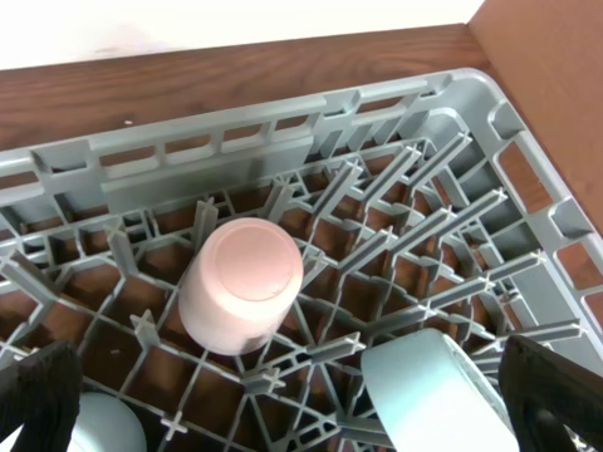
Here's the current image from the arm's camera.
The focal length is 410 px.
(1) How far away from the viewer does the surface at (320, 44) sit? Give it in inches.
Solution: about 18.0 inches
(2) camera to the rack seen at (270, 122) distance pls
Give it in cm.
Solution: about 28.5 centimetres
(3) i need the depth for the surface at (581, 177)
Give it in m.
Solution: about 0.463 metres
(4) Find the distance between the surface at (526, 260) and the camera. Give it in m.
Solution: about 0.339 metres
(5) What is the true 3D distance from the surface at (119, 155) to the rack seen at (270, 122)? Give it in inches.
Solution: about 4.1 inches
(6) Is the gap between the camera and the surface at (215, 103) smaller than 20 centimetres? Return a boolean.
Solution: false
